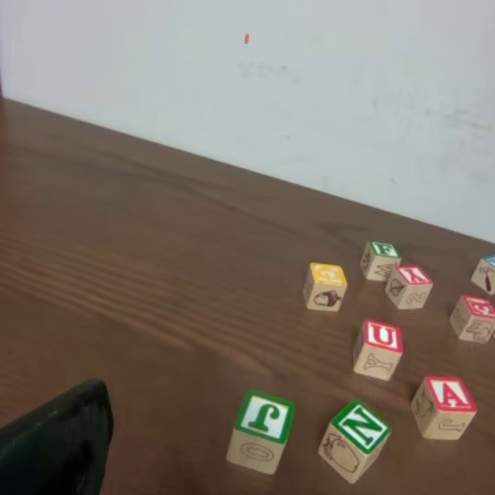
(1) If a cloth is pulled across the picture starting from the left edge, which gets covered first: the cube @ [443, 404] or the block @ [358, 432]?
Solution: the block
(2) A hand sweeping in sideways from the left side of the frame would come level with which one first, the cube @ [443, 404] or the block @ [358, 432]?
Solution: the block
